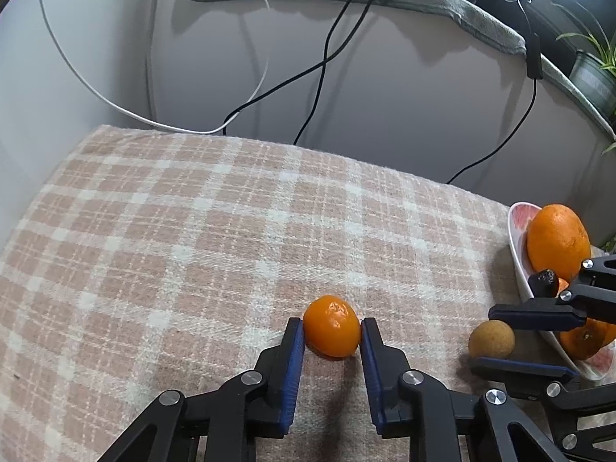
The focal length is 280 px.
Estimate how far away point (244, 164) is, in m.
0.18
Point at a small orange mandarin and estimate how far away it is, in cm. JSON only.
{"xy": [332, 332], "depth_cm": 11.2}
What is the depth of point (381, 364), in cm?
8.7
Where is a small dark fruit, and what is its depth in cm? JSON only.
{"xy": [545, 280], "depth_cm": 14.4}
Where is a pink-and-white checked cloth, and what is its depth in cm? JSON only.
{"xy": [204, 249], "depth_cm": 13.7}
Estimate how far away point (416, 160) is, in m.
0.39
